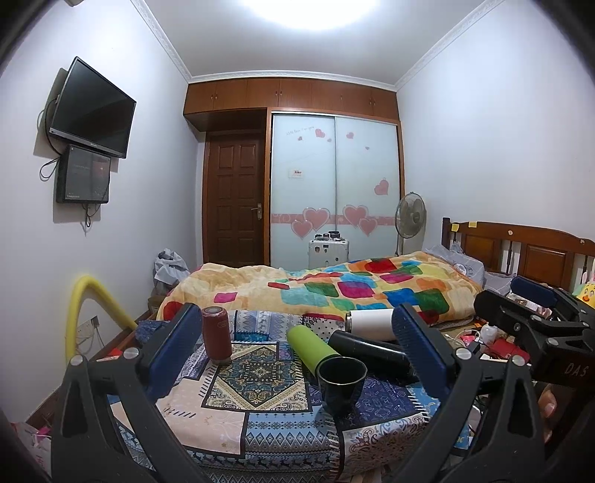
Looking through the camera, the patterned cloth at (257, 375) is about thirty-nine centimetres away.
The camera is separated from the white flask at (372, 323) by fifty centimetres.
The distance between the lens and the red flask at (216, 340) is forty-one centimetres.
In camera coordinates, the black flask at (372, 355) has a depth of thirty-nine centimetres.
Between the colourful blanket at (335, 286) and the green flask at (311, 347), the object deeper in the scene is the colourful blanket.
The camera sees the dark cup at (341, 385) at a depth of twenty-six centimetres.
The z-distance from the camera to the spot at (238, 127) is two hundred seventy centimetres.
